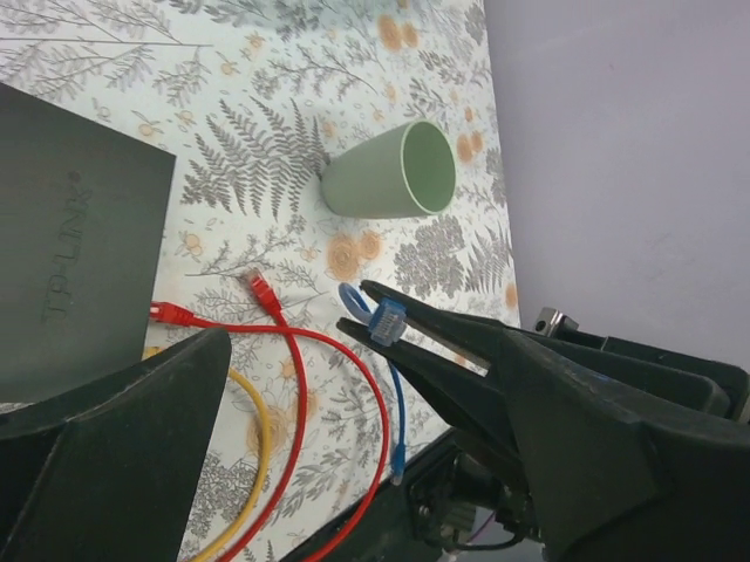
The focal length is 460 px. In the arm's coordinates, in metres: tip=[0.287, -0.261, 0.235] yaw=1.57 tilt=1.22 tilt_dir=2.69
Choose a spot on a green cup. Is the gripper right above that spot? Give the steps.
Green cup: at (396, 175)
Where the gripper would land: (126, 339)
Offset right in the image ≈ 0.155 m
Offset up in the image ≈ 0.126 m
Image right, in the arm's axes = (cos(yaw), sin(yaw)) = (cos(1.57), sin(1.57)) = (0.001, 1.000)
Image up, in the arm's axes = (-sin(yaw), cos(yaw)) = (-1.000, 0.001)
Move = offset right × image right + offset up × image up = 0.155 × (0.001, 1.000) + 0.126 × (-1.000, 0.001) = (-0.126, 0.155) m
New position = tip + move = (0.287, -0.261) + (-0.126, 0.155) = (0.161, -0.106) m
Distance to move = √((-0.126)² + 0.155²) = 0.200 m
Lined up (within 0.02 m)? 0.200 ≥ 0.02, so no
